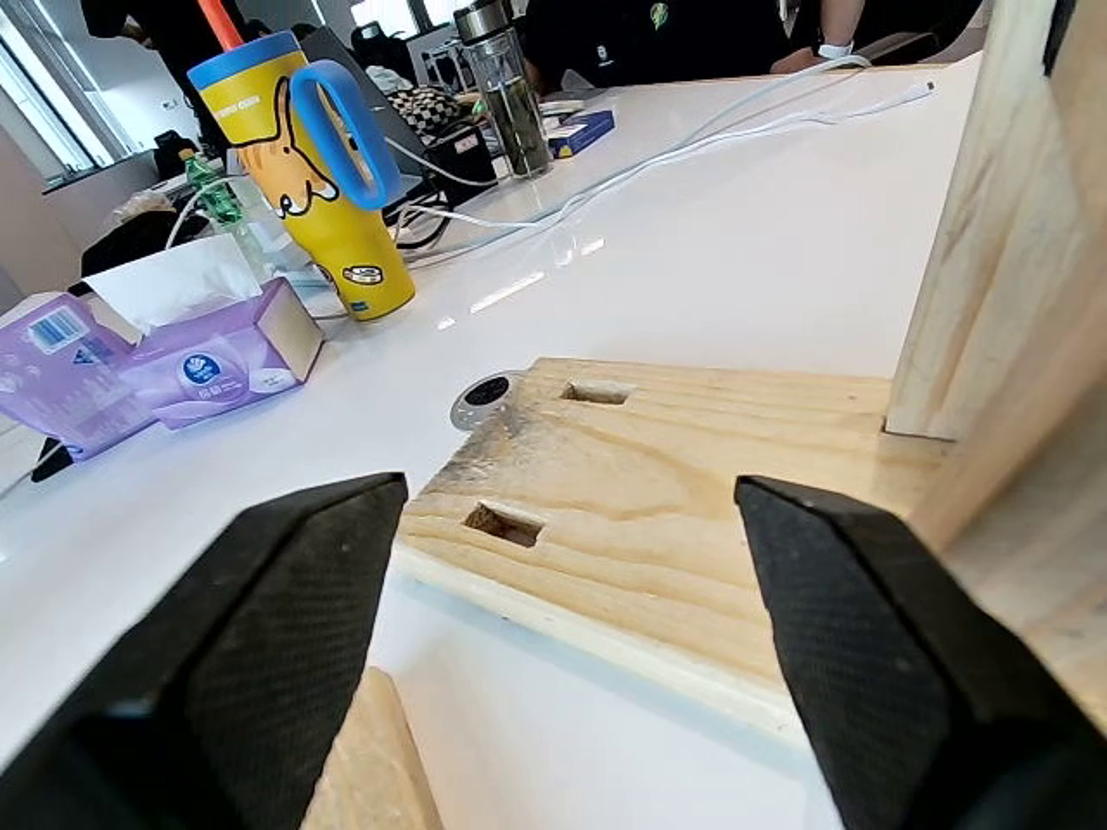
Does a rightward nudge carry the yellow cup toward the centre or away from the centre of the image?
Toward the centre.
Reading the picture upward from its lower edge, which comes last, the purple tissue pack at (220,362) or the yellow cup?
The yellow cup.
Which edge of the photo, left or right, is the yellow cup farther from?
Right.
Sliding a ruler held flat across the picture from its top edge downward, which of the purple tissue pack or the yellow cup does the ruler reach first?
The yellow cup.
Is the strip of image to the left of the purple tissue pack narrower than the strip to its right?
Yes.
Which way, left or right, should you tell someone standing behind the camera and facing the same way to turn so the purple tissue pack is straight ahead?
Left.
